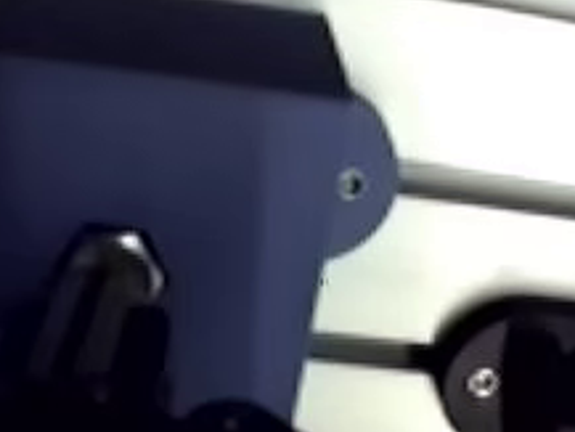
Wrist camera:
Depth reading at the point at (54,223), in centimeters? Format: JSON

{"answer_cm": 17.7}

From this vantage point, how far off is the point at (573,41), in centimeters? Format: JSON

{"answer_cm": 23.7}

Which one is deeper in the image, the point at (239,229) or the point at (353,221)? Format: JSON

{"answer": "point at (353,221)"}

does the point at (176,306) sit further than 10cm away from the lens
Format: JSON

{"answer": true}

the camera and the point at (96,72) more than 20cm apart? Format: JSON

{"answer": false}

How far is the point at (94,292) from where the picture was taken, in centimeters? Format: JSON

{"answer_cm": 16.6}

